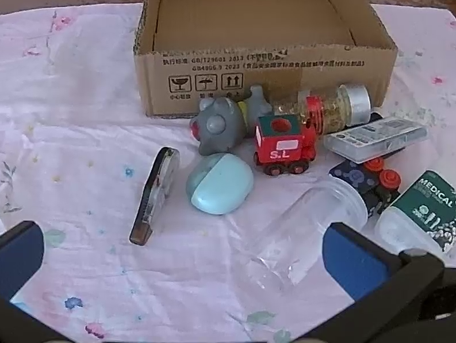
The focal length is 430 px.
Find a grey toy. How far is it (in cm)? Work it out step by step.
Position in the image: (218, 128)
Opposite edges: (214, 98), (222, 152)
Apparent size = √((222 - 214)² + (152 - 98)²) = 55 px
Physical size ≈ 4.8 cm
Distance = focal length · physical size / apparent size = 430 · 4.8 / 55 = 37.5 cm
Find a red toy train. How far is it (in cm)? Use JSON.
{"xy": [286, 143], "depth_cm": 34.4}
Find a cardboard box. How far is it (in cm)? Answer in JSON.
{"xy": [225, 23], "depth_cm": 53.4}
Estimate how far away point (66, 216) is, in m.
0.35
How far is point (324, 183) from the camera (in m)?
0.30
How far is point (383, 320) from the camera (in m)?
0.07
